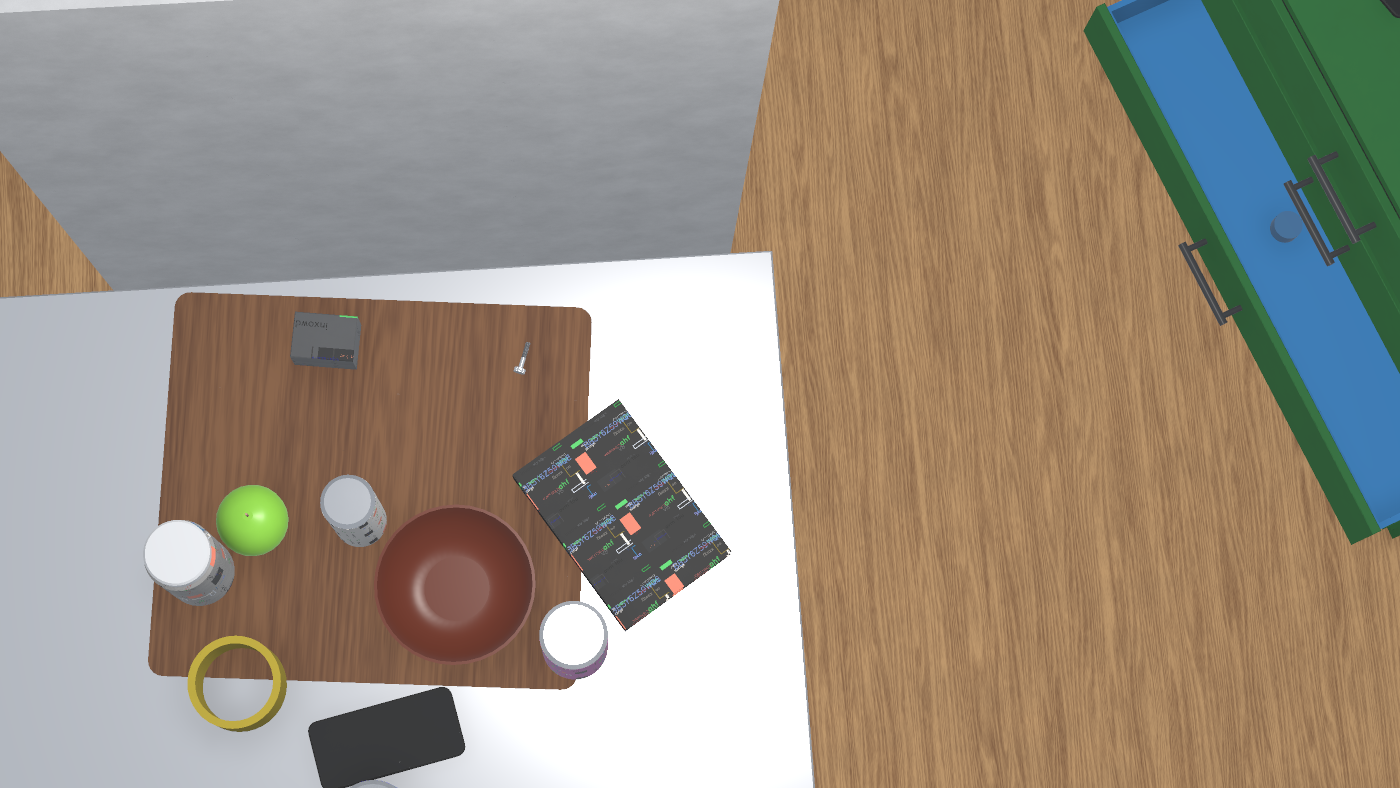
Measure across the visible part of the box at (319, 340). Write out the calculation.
Actual span ≈ 6.7 cm
Endpoints: (292, 338), (358, 343)
Apparent span = sqrt((358 - 292)^2 + (343 - 338)^2) = 66 px
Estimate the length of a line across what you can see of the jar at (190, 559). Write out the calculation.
Actual span ≈ 6.5 cm
Endpoints: (165, 588), (212, 536)
Apparent span = sqrt((212 - 165)^2 + (588 - 536)^2) = 70 px
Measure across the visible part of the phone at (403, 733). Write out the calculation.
Actual span ≈ 14.6 cm
Endpoints: (315, 758), (458, 719)
Apparent span = sqrt((458 - 315)^2 + (758 - 719)^2) = 148 px
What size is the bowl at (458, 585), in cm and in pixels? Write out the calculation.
Actual span ≈ 16.0 cm
Endpoints: (374, 585), (535, 585)
Apparent span = 535 - 374 = 161 px
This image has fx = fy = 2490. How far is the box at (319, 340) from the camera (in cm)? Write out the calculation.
Depth = focal length * actual span / apparent span = 2490 * 6.7 / 66 = 252.8 cm
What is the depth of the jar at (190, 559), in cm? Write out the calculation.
Depth = focal length * actual span / apparent span = 2490 * 6.5 / 70 = 231.2 cm
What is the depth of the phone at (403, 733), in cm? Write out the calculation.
Depth = focal length * actual span / apparent span = 2490 * 14.6 / 148 = 245.6 cm
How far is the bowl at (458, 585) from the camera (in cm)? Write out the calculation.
Depth = focal length * actual span / apparent span = 2490 * 16.0 / 161 = 247.5 cm
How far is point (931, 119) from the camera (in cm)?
352.3
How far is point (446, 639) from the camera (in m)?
2.496
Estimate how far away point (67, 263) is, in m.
3.435
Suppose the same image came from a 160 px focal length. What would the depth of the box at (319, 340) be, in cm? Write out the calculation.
Depth = focal length * actual span / apparent span = 160 * 6.7 / 66 = 16.2 cm
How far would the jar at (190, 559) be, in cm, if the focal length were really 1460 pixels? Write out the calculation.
Depth = focal length * actual span / apparent span = 1460 * 6.5 / 70 = 135.6 cm
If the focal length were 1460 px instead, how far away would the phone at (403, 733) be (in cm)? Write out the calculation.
Depth = focal length * actual span / apparent span = 1460 * 14.6 / 148 = 144.0 cm
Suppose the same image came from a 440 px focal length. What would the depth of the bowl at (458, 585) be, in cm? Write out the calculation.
Depth = focal length * actual span / apparent span = 440 * 16.0 / 161 = 43.7 cm
